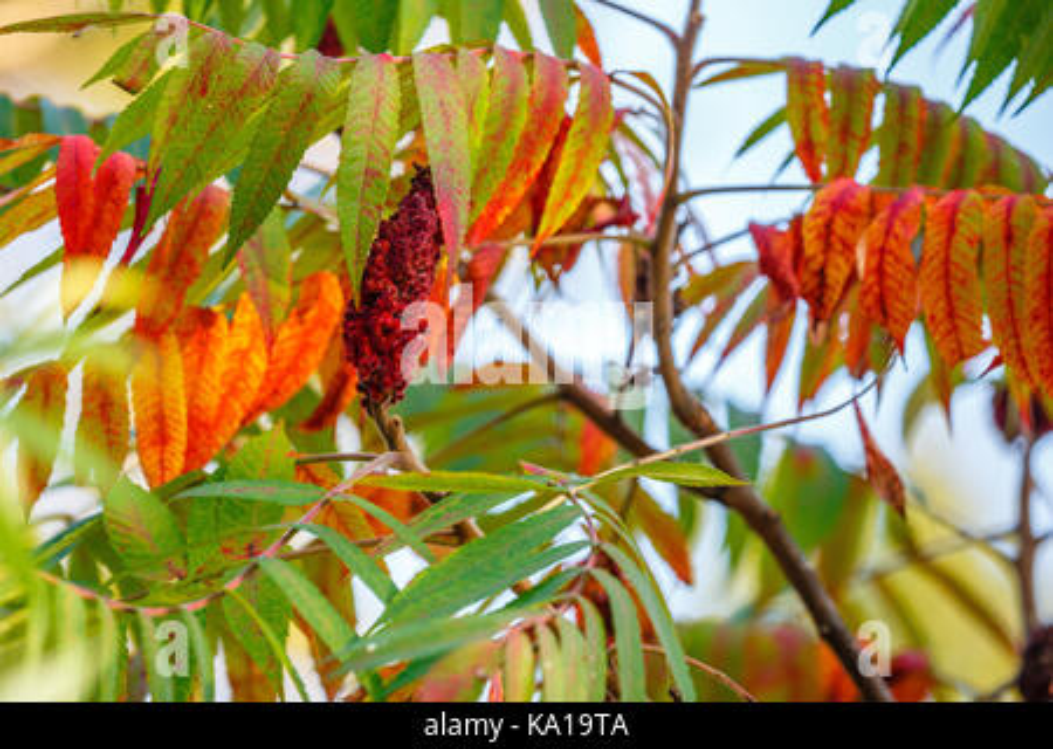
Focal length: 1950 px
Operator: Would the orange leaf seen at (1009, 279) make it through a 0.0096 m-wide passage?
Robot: No
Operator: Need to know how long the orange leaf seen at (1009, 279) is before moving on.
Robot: 0.100 m
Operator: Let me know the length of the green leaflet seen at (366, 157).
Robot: 0.100 m
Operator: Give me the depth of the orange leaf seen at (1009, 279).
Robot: 0.961 m
